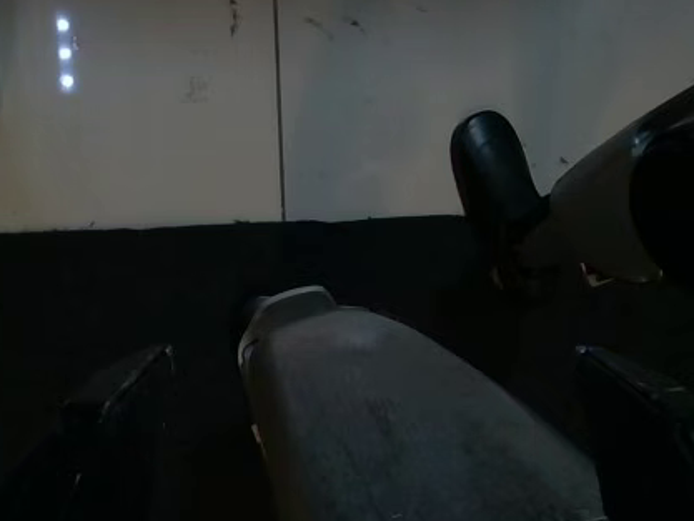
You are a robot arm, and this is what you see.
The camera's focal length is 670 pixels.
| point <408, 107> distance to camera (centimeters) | 62 |
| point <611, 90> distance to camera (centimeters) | 66 |
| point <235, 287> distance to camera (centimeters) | 60 |
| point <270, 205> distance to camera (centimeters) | 60 |
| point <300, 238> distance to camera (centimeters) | 61 |
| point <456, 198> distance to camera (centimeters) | 64 |
